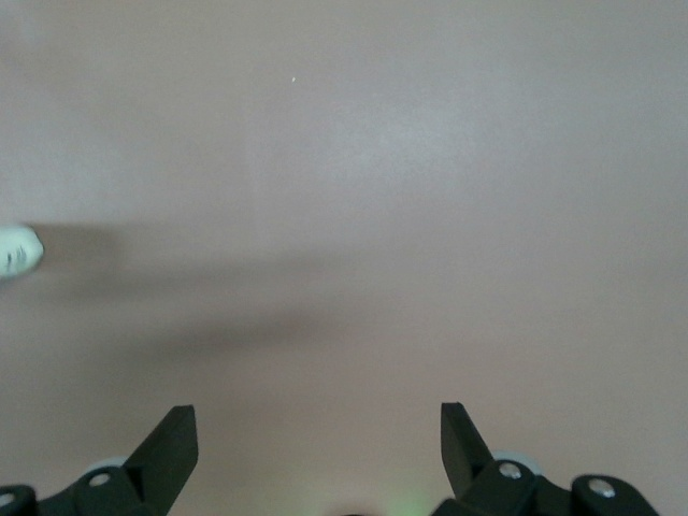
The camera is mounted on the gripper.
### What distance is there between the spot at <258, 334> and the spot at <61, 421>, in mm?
about 354 millimetres

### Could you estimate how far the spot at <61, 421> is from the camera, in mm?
about 663 millimetres

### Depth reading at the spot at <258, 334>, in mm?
about 644 millimetres

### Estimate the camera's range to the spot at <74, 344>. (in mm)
about 642 millimetres

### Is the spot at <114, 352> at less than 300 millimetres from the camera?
nope

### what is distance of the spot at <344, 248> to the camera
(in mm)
about 625 millimetres

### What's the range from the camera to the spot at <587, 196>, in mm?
about 617 millimetres

